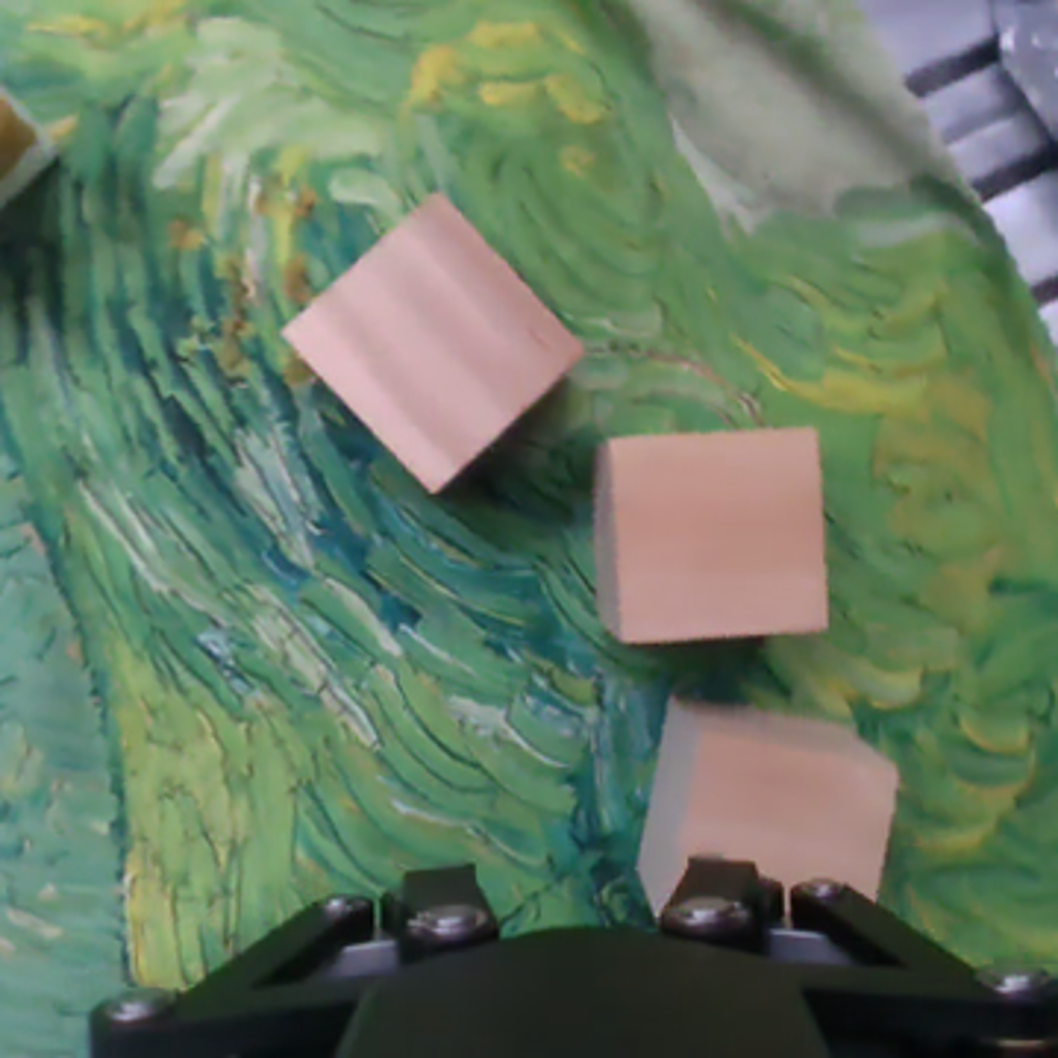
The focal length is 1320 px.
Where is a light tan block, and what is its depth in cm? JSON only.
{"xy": [433, 339], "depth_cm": 36.4}
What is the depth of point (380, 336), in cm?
36.3
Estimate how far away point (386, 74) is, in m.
0.416
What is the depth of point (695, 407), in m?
0.431
